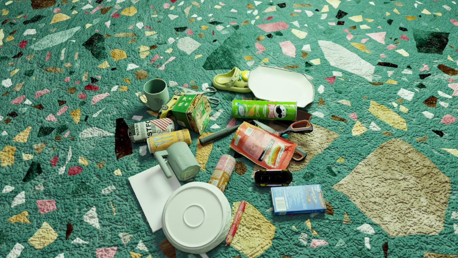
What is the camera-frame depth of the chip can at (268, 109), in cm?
119.4
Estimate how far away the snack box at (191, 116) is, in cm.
119.3
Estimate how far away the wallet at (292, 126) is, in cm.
121.9
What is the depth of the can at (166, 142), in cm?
113.8
